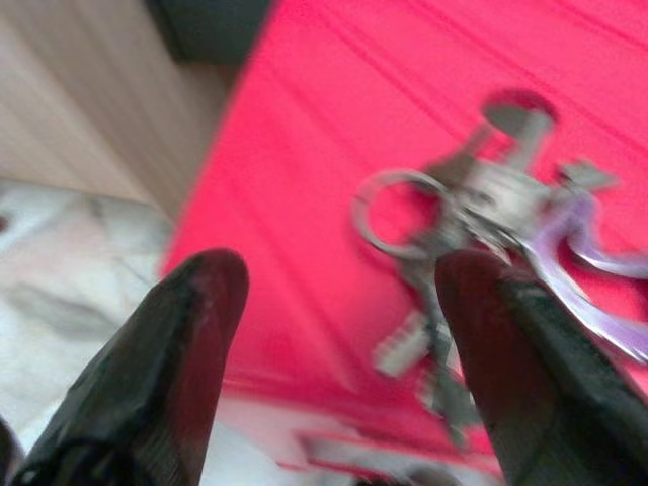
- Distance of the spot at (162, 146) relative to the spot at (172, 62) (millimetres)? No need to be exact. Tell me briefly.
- Roughly 106 millimeters.
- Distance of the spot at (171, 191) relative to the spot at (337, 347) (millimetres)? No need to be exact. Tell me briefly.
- Roughly 511 millimeters.
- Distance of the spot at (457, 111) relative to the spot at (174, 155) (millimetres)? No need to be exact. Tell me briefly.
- Roughly 473 millimeters.
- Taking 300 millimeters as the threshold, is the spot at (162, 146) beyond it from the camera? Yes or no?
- Yes.
